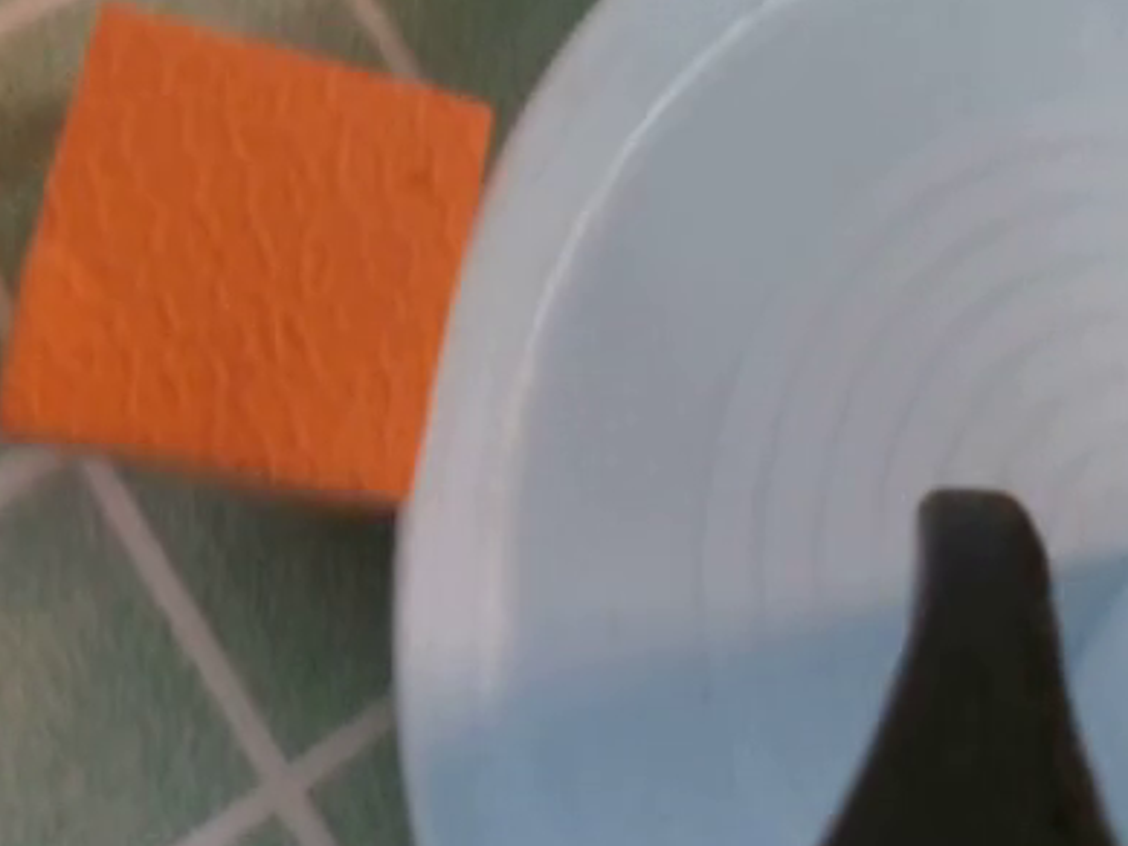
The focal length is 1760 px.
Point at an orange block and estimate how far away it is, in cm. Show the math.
Pixel: (247, 253)
Edges: (193, 474), (294, 51)
Apparent span = sqrt((294 - 193)^2 + (474 - 51)^2) = 435 px
Actual span: about 3.9 cm
Depth = focal length * actual span / apparent span = 1760 * 3.9 / 435 = 15.8 cm
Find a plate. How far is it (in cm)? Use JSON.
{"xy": [685, 343], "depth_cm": 19.9}
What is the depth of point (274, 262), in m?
0.155
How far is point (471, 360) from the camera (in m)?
0.186
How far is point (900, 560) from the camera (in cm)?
20.2
